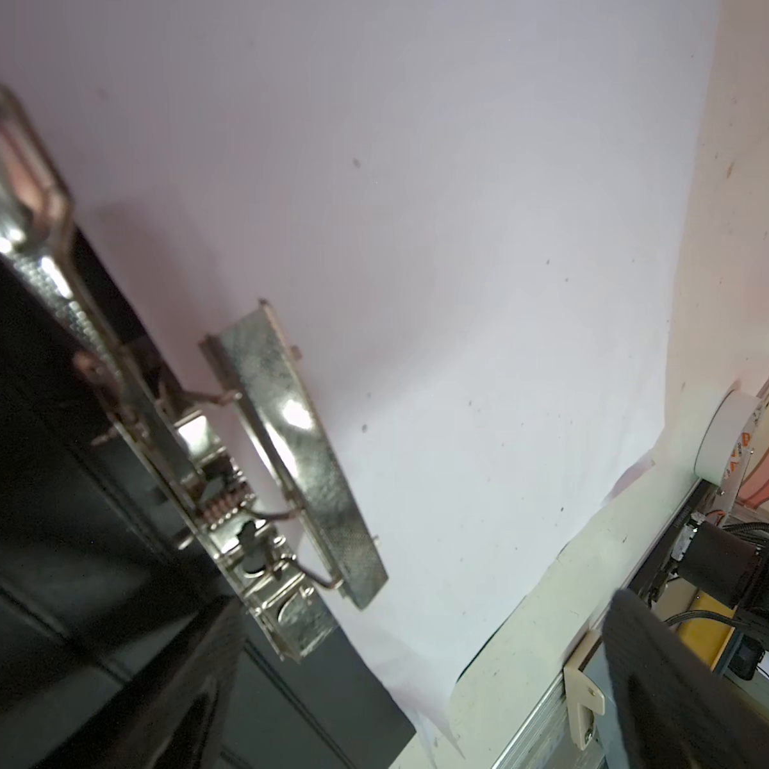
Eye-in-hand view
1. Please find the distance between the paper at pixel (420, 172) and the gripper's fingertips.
93 mm
